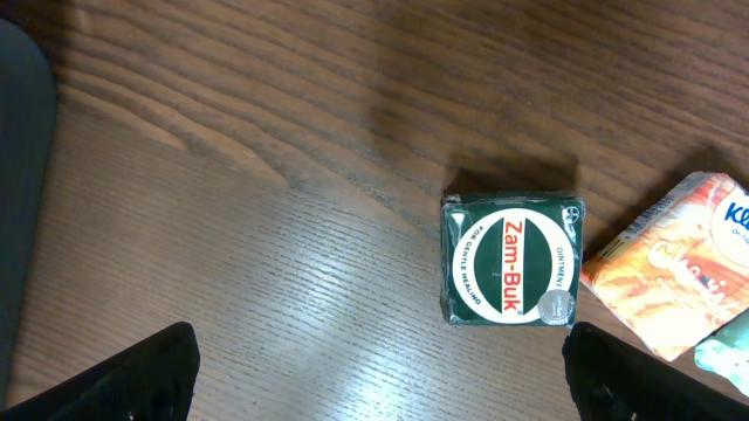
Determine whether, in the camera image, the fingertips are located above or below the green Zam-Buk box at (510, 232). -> below
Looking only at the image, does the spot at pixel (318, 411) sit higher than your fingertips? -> no
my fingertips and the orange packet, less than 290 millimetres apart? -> yes
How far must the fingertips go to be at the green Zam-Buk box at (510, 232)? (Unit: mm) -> 101
